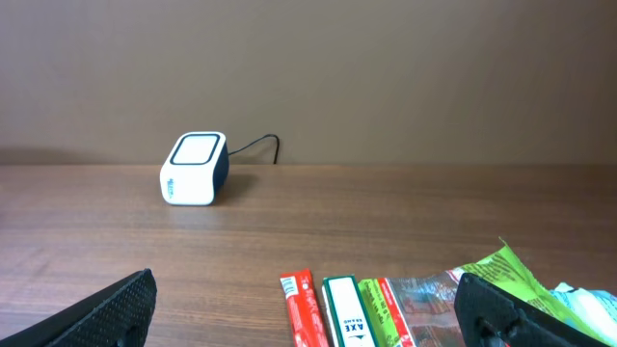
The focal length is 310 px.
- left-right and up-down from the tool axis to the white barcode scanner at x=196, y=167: Left by 176 millimeters; down by 126 millimeters
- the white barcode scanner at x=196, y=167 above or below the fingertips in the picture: Above
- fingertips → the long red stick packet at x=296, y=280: 260 millimeters
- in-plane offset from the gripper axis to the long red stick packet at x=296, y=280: Left by 11 millimeters; down by 178 millimeters
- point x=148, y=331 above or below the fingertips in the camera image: Below
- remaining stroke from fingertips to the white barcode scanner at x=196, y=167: 381 millimeters
